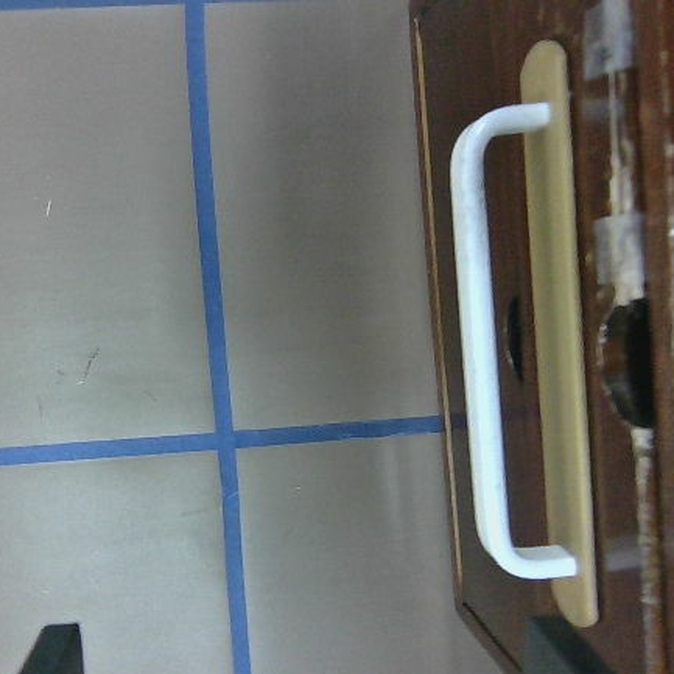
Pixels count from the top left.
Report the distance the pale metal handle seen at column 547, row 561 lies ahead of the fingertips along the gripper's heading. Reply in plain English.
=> The remaining forward travel before the fingers are even with the pale metal handle seen at column 547, row 561 is 3.7 in.
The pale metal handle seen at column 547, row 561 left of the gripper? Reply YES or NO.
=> NO
